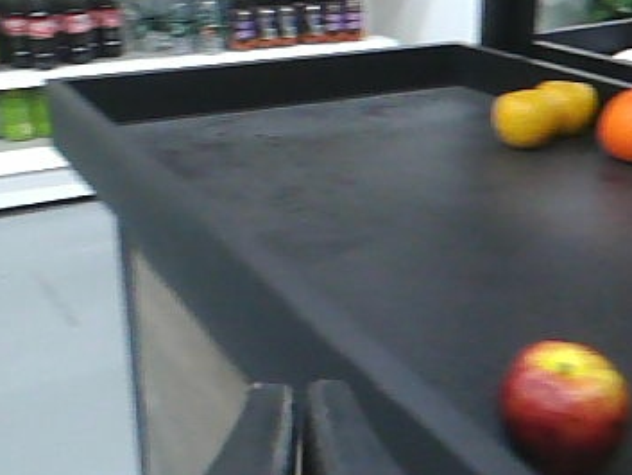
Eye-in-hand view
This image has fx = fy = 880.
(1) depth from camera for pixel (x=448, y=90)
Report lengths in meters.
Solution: about 1.503 meters
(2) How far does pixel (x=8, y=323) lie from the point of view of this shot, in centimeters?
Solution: about 216.7 centimeters
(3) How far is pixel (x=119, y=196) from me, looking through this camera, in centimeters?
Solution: about 99.3 centimeters
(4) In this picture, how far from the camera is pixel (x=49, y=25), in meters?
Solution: about 2.825 meters
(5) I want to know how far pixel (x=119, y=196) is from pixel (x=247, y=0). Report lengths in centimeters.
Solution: about 231.6 centimeters
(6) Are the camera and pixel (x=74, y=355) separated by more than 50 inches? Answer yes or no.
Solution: yes
